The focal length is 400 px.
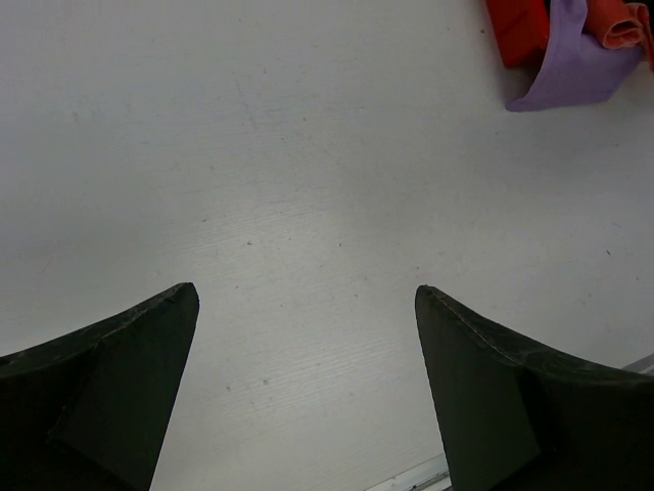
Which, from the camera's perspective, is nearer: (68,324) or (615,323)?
(68,324)

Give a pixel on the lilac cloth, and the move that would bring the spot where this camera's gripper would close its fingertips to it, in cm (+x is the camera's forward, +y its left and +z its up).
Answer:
(572, 72), offset (32.9, -31.1, 23.1)

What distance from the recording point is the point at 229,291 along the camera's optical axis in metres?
0.377

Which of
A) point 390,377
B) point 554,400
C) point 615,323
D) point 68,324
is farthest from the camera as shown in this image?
point 615,323

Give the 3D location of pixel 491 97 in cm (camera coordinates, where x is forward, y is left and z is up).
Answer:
(51.6, -22.3, 19.6)

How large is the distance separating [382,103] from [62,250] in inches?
14.03

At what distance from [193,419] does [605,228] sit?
58.0 cm

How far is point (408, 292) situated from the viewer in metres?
0.439

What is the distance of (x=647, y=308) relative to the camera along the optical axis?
564 mm

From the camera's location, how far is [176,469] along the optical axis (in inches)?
13.49

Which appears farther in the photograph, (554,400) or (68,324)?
(68,324)

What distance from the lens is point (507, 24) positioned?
19.88 inches

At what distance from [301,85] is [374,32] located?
0.123 meters

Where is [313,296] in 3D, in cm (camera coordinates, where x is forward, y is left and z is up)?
(40.3, 0.6, -4.7)

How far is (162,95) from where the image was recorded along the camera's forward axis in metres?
0.379

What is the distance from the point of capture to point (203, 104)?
0.391 metres

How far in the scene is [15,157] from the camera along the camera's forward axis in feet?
1.092

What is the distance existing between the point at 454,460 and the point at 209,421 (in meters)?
0.299
